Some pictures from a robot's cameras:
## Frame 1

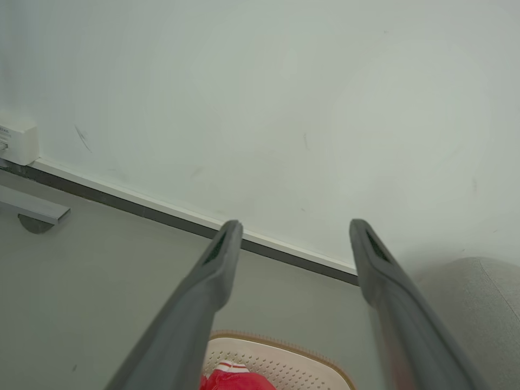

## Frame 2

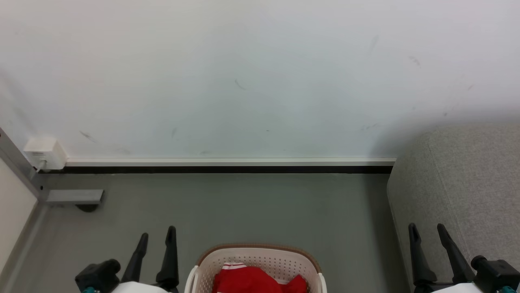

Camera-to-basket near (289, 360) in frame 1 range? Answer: 438 millimetres
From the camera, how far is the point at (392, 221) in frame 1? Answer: 669 millimetres
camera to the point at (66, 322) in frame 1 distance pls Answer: 500 millimetres
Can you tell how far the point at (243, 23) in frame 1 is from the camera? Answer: 489 millimetres
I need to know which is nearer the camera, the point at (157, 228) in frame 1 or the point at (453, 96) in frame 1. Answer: the point at (453, 96) in frame 1
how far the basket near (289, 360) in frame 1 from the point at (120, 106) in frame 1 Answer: 609 millimetres
